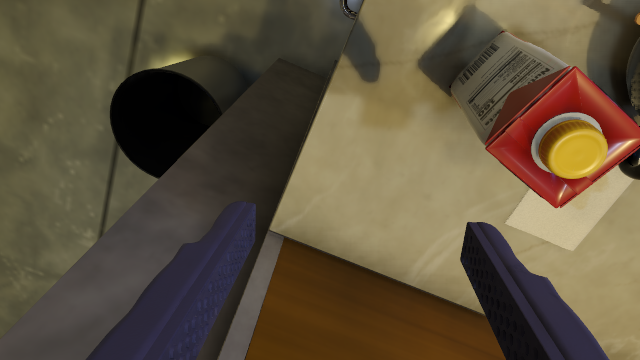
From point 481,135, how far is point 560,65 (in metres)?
0.05

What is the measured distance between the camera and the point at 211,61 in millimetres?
1074

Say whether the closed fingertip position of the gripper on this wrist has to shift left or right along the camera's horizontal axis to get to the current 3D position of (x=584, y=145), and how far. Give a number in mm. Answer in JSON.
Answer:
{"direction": "right", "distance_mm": 105}

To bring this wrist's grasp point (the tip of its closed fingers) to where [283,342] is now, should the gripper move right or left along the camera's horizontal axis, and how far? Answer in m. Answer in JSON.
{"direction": "left", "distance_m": 0.041}

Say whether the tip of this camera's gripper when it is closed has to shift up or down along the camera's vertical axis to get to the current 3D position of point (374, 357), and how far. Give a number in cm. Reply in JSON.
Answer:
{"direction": "down", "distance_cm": 11.4}

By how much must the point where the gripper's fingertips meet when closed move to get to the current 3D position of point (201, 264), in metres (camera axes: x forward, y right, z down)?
(-0.047, -0.048, 0.004)

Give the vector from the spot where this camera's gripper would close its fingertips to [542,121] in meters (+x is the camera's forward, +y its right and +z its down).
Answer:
(0.037, 0.092, -0.048)

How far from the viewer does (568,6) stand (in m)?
0.29

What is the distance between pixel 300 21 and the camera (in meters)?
1.08

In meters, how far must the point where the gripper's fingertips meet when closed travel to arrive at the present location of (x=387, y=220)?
0.22

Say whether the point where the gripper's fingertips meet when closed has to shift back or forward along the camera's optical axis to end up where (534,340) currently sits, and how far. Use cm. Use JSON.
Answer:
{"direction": "back", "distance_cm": 6.7}

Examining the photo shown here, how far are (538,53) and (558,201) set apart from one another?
8.0 centimetres

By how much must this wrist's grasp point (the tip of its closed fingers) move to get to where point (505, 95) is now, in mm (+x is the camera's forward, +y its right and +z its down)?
(61, 85, -65)

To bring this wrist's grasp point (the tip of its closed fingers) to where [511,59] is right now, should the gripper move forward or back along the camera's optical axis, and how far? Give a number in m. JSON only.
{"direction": "forward", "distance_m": 0.084}

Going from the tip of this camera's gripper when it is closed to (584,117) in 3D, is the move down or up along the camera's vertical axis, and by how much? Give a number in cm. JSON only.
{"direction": "up", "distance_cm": 4.9}

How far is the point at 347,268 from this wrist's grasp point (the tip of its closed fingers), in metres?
0.24

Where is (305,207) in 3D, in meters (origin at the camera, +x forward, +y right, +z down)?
(0.383, -0.013, 0.025)

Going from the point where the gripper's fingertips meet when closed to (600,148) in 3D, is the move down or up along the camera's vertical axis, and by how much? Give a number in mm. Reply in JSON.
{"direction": "up", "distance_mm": 34}

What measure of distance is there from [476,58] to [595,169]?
13.6cm

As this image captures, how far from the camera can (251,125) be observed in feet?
2.33
